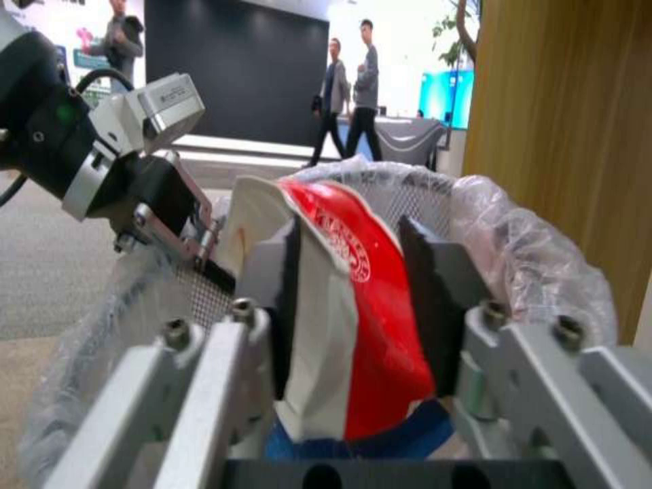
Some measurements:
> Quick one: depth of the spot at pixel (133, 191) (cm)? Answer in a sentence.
The spot at pixel (133, 191) is at a depth of 20.5 cm.
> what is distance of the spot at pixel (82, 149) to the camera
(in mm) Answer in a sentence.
The spot at pixel (82, 149) sits 190 mm from the camera.
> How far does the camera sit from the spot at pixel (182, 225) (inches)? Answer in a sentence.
From the viewpoint of this photo, the spot at pixel (182, 225) is 8.7 in away.
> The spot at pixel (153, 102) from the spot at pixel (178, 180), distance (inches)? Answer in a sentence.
The actual distance between the spot at pixel (153, 102) and the spot at pixel (178, 180) is close to 1.7 in.
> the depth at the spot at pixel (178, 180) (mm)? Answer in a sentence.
In this image, the depth of the spot at pixel (178, 180) is roughly 214 mm.
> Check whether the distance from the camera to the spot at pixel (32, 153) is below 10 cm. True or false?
False
